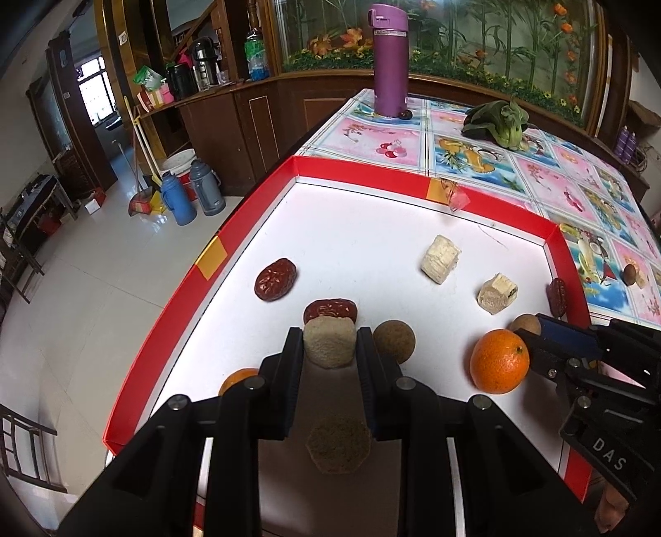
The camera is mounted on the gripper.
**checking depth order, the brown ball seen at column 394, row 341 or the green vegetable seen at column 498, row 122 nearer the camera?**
The brown ball

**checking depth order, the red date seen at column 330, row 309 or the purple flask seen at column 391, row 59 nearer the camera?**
The red date

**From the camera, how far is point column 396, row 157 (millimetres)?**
~273 mm

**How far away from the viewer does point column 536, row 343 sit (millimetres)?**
~91 mm

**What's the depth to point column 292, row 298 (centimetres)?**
~14.8 cm

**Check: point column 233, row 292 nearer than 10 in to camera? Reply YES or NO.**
YES

